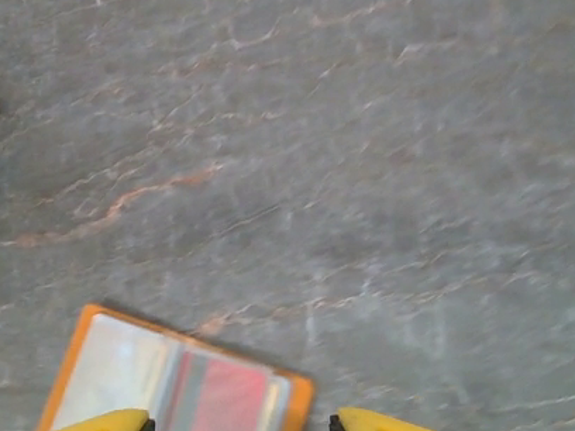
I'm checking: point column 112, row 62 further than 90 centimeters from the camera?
no
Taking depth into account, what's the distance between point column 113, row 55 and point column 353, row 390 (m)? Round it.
0.31 meters
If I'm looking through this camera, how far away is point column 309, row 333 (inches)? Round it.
12 inches
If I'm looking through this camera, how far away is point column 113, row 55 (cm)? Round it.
42 centimeters
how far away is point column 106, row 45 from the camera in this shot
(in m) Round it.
0.43 meters
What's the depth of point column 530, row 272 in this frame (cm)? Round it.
29 centimeters
